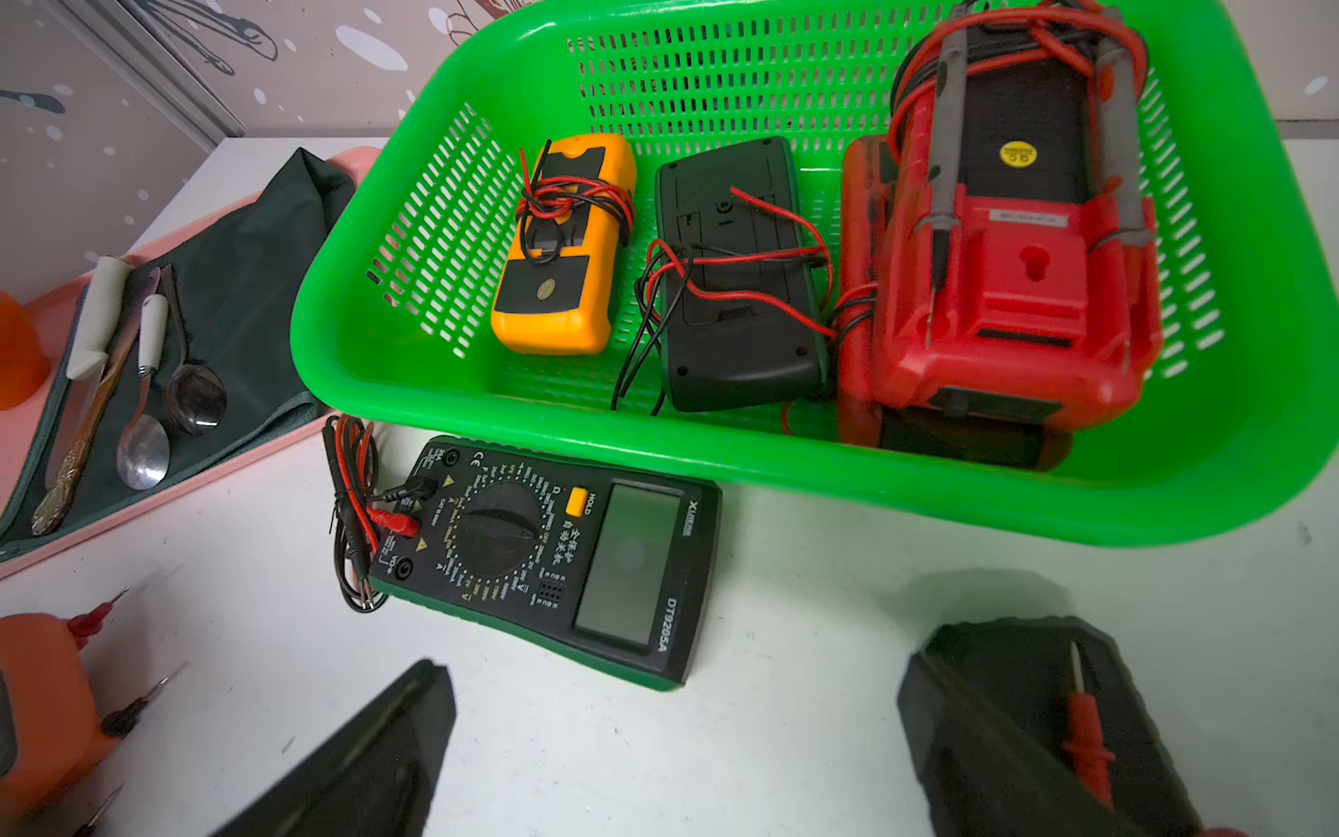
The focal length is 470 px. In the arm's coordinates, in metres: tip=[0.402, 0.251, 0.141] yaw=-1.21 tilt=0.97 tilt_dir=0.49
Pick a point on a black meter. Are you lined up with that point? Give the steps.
Black meter: at (560, 550)
Where the gripper would land if it went straight down: (723, 684)
Error right in the picture ≈ -0.072 m
Error up in the picture ≈ 0.051 m
Picture right, in the arm's axes = (cos(yaw), sin(yaw)) = (cos(-1.21), sin(-1.21)) = (0.353, -0.936)
Picture up, in the arm's axes = (-sin(yaw), cos(yaw)) = (0.936, 0.353)
Move = error right × picture right + error up × picture up = -0.072 × (0.353, -0.936) + 0.051 × (0.936, 0.353) = (0.022, 0.085) m
Goal = tip + move = (0.402, 0.251) + (0.022, 0.085) = (0.424, 0.336) m
Distance to move = √(0.022² + 0.085²) = 0.088 m
Lined up (within 0.02 m)? 0.088 ≥ 0.02, so no
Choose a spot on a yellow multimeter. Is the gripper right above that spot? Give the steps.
Yellow multimeter: at (551, 303)
Where the gripper would land if it went straight down: (723, 684)
Error right in the picture ≈ -0.086 m
Error up in the picture ≈ 0.175 m
Picture right, in the arm's axes = (cos(yaw), sin(yaw)) = (cos(-1.21), sin(-1.21)) = (0.353, -0.936)
Picture up, in the arm's axes = (-sin(yaw), cos(yaw)) = (0.936, 0.353)
Move = error right × picture right + error up × picture up = -0.086 × (0.353, -0.936) + 0.175 × (0.936, 0.353) = (0.133, 0.142) m
Goal = tip + move = (0.402, 0.251) + (0.133, 0.142) = (0.535, 0.393) m
Distance to move = √(0.133² + 0.142²) = 0.195 m
Lined up (within 0.02 m)? 0.195 ≥ 0.02, so no
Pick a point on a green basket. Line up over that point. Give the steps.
Green basket: at (694, 77)
Where the gripper would land if it went straight down: (723, 684)
Error right in the picture ≈ 0.000 m
Error up in the picture ≈ 0.308 m
Picture right, in the arm's axes = (cos(yaw), sin(yaw)) = (cos(-1.21), sin(-1.21)) = (0.353, -0.936)
Picture up, in the arm's axes = (-sin(yaw), cos(yaw)) = (0.936, 0.353)
Move = error right × picture right + error up × picture up = 0.000 × (0.353, -0.936) + 0.308 × (0.936, 0.353) = (0.288, 0.109) m
Goal = tip + move = (0.402, 0.251) + (0.288, 0.109) = (0.690, 0.360) m
Distance to move = √(0.288² + 0.109²) = 0.308 m
Lined up before the move (within 0.02 m)? 0.308 ≥ 0.02, so no
